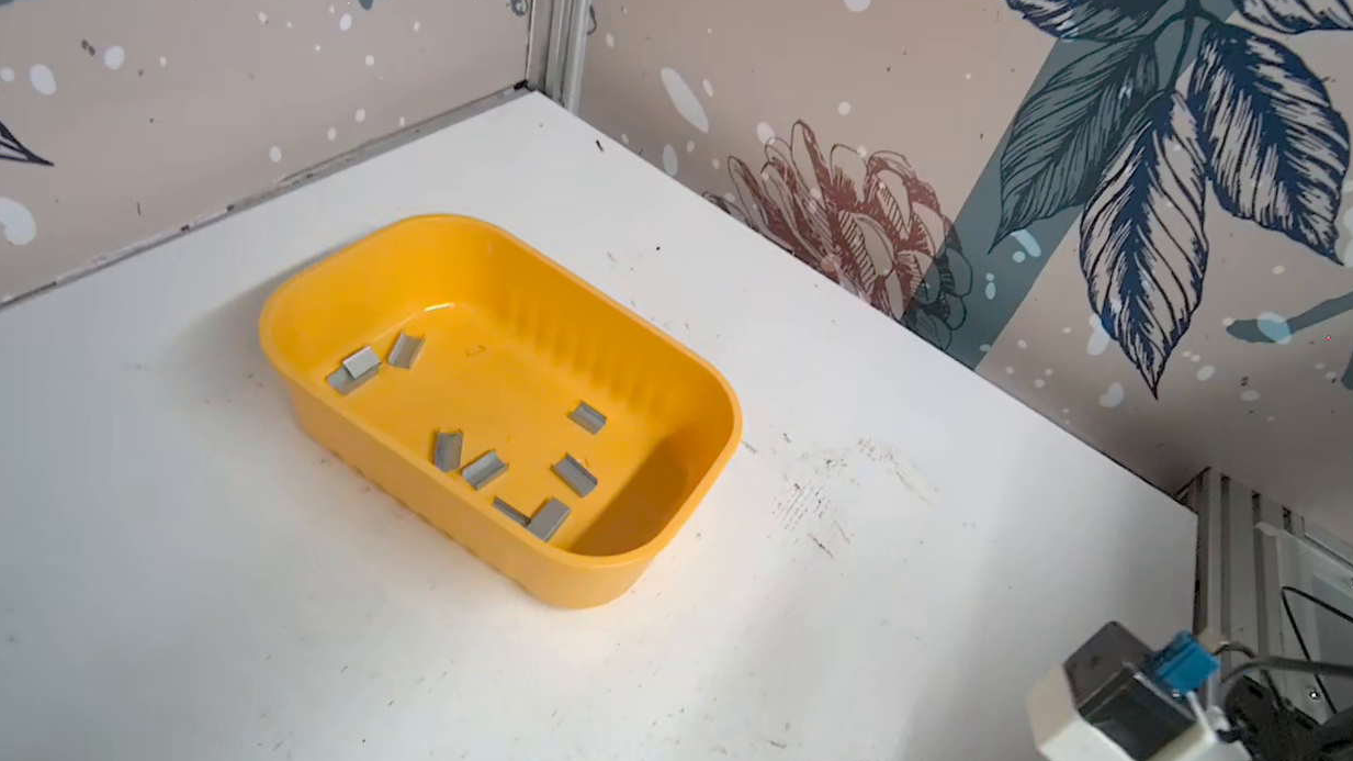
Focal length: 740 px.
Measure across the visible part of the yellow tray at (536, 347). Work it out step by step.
True span ≈ 24.7 cm
Edge pixels: (315, 266), (684, 523)
Span in pixels = √((684 - 315)² + (523 - 266)²) = 450 px
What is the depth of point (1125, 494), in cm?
61.3
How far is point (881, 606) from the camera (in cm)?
46.6
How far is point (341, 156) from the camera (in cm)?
60.1
